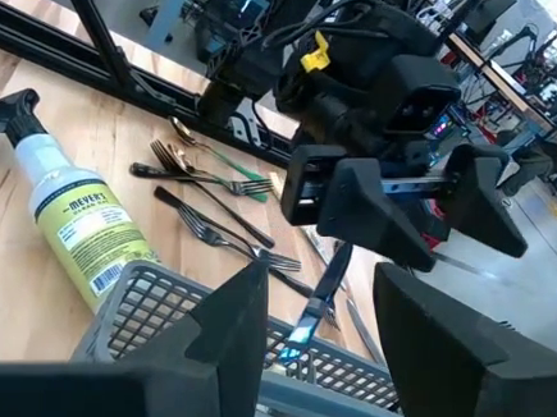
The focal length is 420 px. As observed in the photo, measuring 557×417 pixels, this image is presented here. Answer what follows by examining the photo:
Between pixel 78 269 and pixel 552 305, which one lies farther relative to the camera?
pixel 552 305

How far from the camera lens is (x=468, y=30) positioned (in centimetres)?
407.0

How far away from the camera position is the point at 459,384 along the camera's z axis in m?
0.065

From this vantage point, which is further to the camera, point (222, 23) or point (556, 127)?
point (556, 127)

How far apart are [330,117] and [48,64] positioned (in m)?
0.404

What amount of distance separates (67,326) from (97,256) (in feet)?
0.215

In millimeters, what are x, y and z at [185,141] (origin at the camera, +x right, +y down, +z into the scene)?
(-134, -97, 604)

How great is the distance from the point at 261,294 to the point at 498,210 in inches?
10.03

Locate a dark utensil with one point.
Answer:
(319, 294)

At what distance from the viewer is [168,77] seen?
2.232 ft

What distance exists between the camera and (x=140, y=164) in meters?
0.509

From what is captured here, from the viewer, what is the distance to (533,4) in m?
3.820

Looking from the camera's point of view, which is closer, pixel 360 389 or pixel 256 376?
pixel 256 376

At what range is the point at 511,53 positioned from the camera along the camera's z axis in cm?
368.6

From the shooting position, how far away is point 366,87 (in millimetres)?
327

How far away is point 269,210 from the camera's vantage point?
24.35 inches

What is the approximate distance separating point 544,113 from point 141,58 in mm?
3356

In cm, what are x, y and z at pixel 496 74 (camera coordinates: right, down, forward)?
(174.5, -107.2, 329.0)
